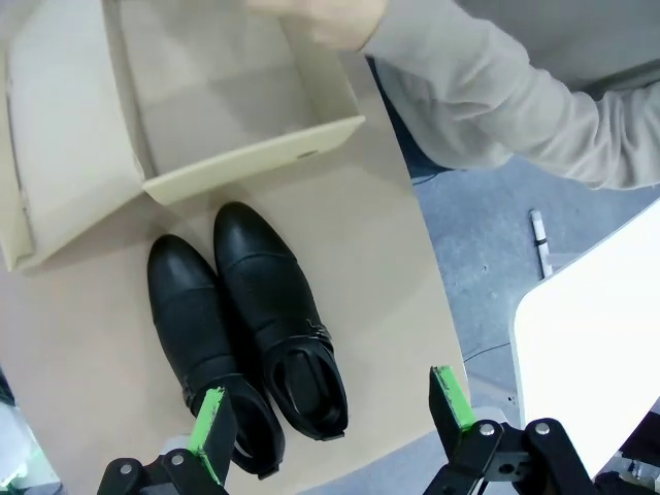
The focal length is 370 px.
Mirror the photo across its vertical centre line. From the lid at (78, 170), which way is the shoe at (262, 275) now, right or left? Left
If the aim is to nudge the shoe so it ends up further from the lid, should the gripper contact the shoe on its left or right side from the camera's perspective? Left
